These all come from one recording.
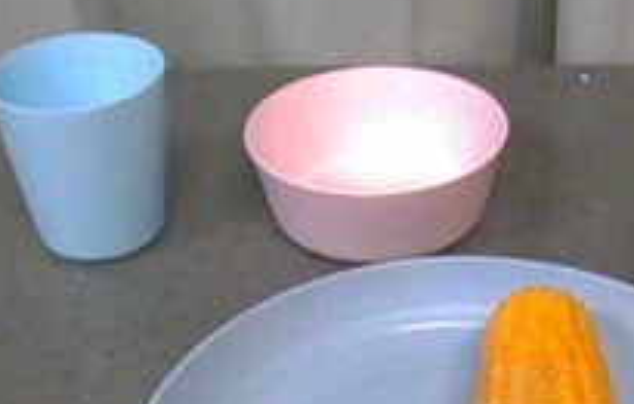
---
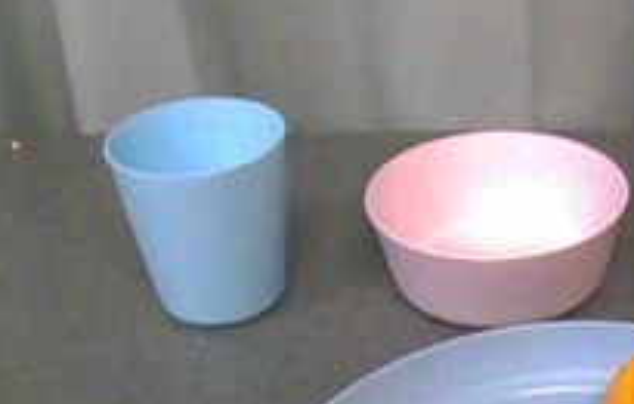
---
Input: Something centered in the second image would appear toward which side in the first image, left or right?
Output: left
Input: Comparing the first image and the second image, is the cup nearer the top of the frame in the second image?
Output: no
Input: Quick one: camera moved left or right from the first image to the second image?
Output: left
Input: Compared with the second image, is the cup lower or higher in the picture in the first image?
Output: higher
